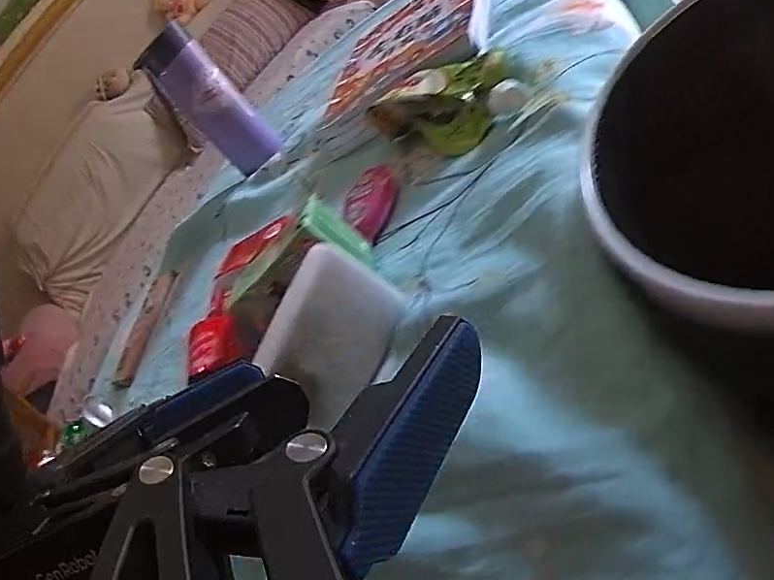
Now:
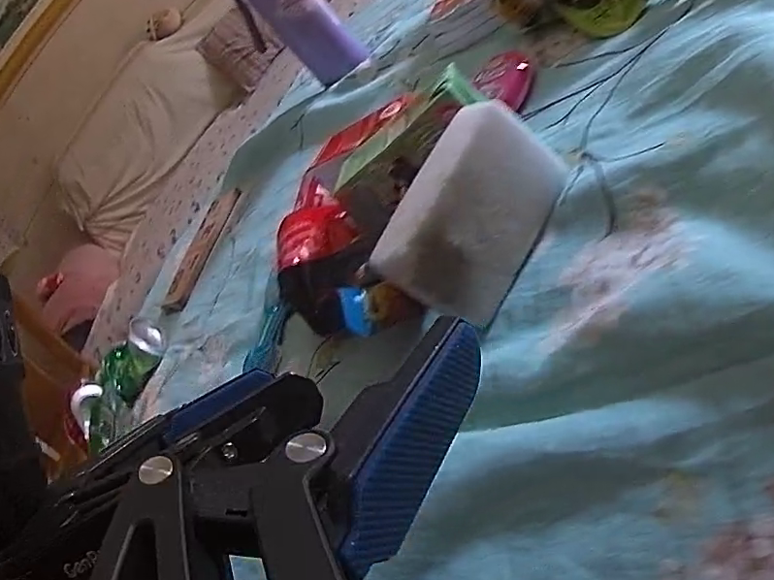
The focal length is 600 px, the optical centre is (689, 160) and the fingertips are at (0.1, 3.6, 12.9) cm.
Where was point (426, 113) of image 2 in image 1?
[292, 243]
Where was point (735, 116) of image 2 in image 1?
[530, 259]
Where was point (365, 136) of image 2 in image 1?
[253, 254]
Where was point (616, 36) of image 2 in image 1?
[464, 155]
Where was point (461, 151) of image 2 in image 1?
[306, 292]
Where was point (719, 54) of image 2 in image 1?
[527, 192]
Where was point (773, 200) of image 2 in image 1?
[544, 348]
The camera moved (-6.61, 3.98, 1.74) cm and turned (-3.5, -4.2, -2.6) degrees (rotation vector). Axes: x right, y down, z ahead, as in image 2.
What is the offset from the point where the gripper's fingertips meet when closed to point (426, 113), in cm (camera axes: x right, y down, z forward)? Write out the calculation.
Same point in image 1: (292, 243)
Lens distortion: too large to triangulate
Depth: about 25.1 cm
Right of the camera: about -11.9 cm
Down from the camera: about -2.1 cm
Offset = (right, down, depth) - fingertips = (-11.9, -2.1, 25.1) - (0.1, 3.6, 12.9) = (-12.0, -5.7, 12.2) cm
Between the fingers? no
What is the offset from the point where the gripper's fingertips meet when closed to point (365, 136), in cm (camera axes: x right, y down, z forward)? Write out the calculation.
Same point in image 1: (253, 254)
Lens distortion: too large to triangulate
Depth: about 29.4 cm
Right of the camera: about -17.8 cm
Down from the camera: about -1.3 cm
Offset = (right, down, depth) - fingertips = (-17.8, -1.3, 29.4) - (0.1, 3.6, 12.9) = (-17.9, -4.9, 16.5) cm
Between the fingers? no
